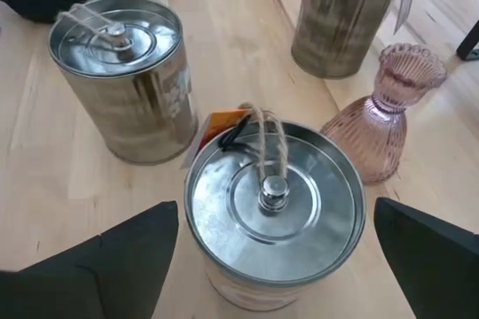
[request] Is it the pink cup at x=388, y=115 or the orange-labelled holder at x=272, y=222 that's closer to the gripper fingers?
Options: the orange-labelled holder | the pink cup
[reply] the orange-labelled holder
